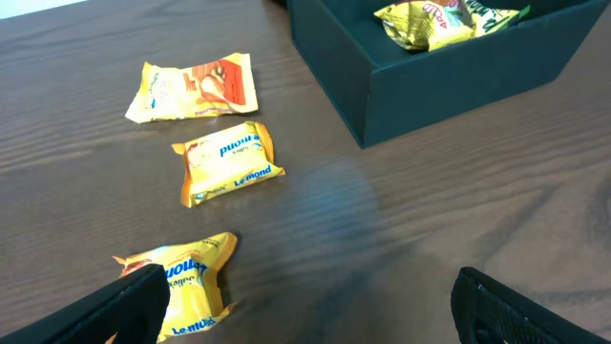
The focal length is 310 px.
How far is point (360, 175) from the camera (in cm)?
24.7
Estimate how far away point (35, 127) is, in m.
0.312
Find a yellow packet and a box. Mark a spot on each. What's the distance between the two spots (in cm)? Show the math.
Yellow packet: pixel (227, 157), depth ≈ 23.9 cm
Box: pixel (395, 90), depth ≈ 21.9 cm
Gap in the image plane ≈ 13.2 cm
Depth gap = 23.9 − 21.9 = 2.0 cm
Straight-line distance = √(gap in the image plane² + depth gap²) = √(13.2² + 2.0²) = 13.4 cm
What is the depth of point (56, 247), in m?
0.230
